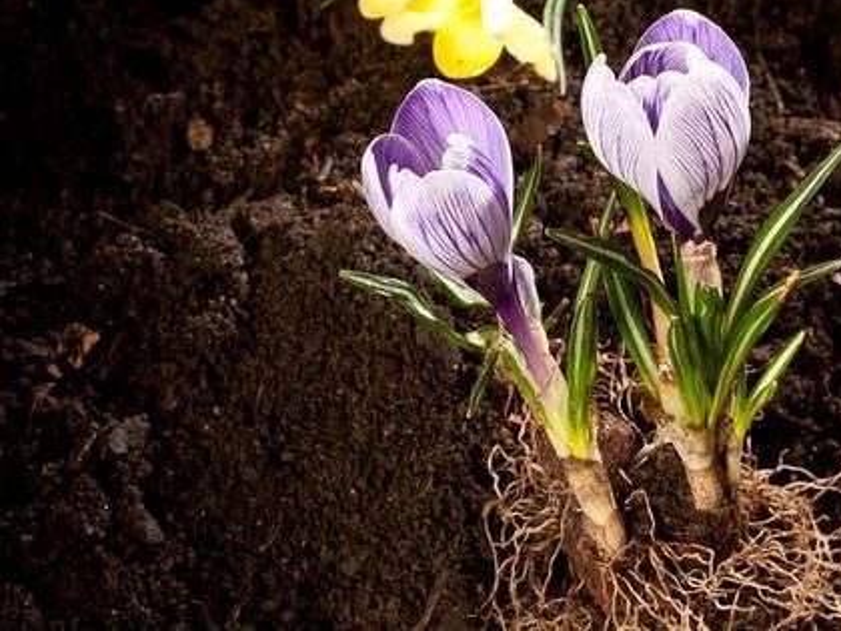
Question: what depth is the green leaf at [777, 233] at
Reply in plain English.
Answer: I'd say 47.9 centimeters.

Question: How far is the crocus bud at [673, 119] from where the picture was taken? Reply in plain English.
Answer: Roughly 44.9 centimeters from the viewpoint.

Question: How distant is the crocus bud at [673, 119] from the green leaf at [777, 233]? Reply in plain English.
Answer: Around 4.5 centimeters.

Question: I'd like the distance from the camera to pixel [133, 23]. Reply in plain English.
Answer: It's 68.0 centimeters away.

Question: Camera distance of pixel [699, 91]? Reply in plain English.
Answer: Depth: 44.9 centimeters.

Question: Checking: how far is pixel [199, 303] from my camera right now? Reply in plain English.
Answer: Depth: 59.1 centimeters.

Question: Between pixel [133, 23] and pixel [199, 303], what's the distance? Reply in plain English.
Answer: It comes to 11.7 centimeters.

